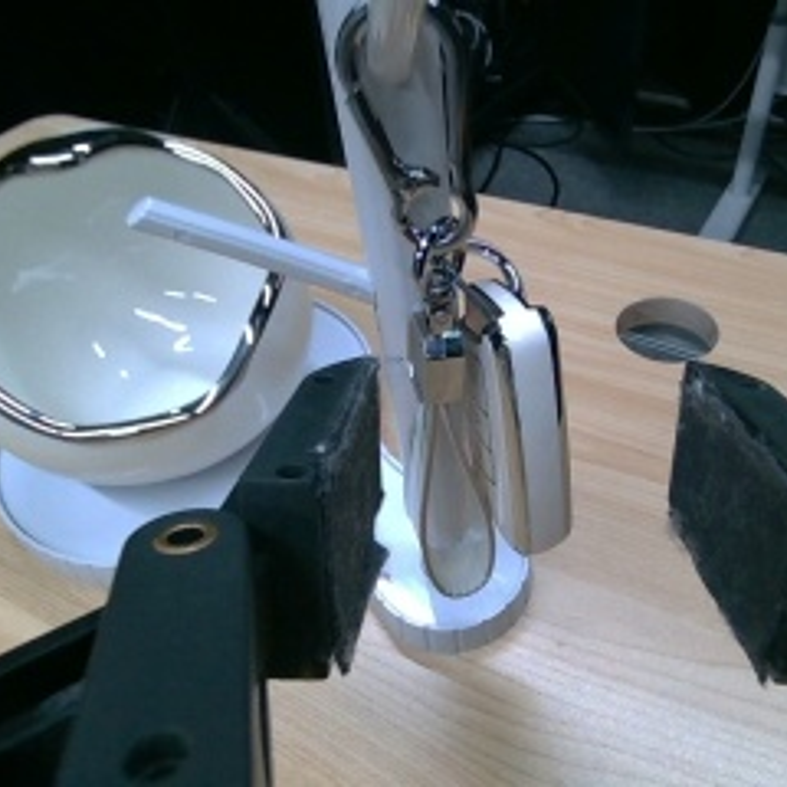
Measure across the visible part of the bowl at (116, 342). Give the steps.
Actual size ≈ 12.6 cm
Edge pixels: (47, 138), (180, 477)
Size in pixels = √((180 - 47)² + (477 - 138)²) = 364 px
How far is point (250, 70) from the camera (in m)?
1.52
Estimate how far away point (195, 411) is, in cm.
23.6
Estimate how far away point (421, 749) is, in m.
0.22
